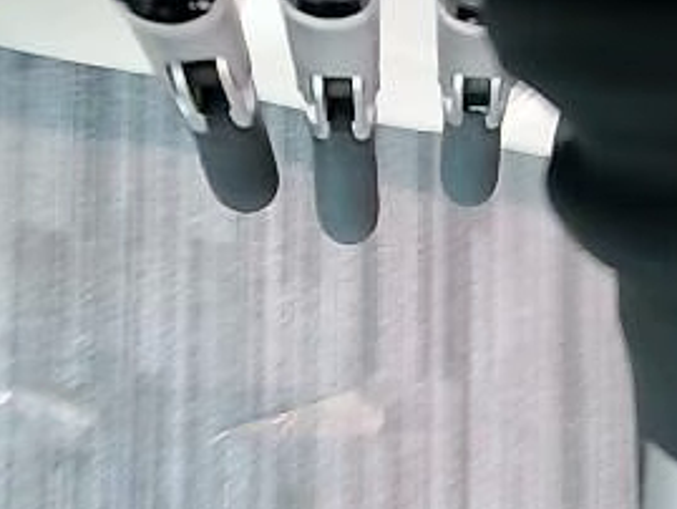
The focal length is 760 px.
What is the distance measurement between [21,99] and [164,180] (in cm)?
10.2

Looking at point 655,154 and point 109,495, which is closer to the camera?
point 655,154

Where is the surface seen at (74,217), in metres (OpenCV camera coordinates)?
(-0.184, -0.022, 0.597)

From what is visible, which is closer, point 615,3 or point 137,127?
point 615,3

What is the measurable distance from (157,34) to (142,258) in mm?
490

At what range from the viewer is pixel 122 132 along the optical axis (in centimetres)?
61.3

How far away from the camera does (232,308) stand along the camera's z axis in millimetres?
616

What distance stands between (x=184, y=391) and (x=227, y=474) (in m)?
0.072

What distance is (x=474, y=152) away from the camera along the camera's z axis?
15.0 centimetres

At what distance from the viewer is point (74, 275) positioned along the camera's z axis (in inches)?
23.28

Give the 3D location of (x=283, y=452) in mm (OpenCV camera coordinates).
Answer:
(-45, 158, 609)

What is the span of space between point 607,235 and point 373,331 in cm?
59.0

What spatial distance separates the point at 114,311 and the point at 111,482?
125 mm

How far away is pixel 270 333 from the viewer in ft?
2.033

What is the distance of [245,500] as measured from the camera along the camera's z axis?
1.963 ft

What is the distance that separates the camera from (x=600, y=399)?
2.295ft

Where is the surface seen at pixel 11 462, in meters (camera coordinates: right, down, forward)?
(-0.223, 0.147, 0.563)

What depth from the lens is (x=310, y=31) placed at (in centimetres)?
15.3

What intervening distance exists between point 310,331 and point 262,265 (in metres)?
0.063

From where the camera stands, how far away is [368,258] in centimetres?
65.1

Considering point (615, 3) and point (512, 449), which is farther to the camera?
point (512, 449)
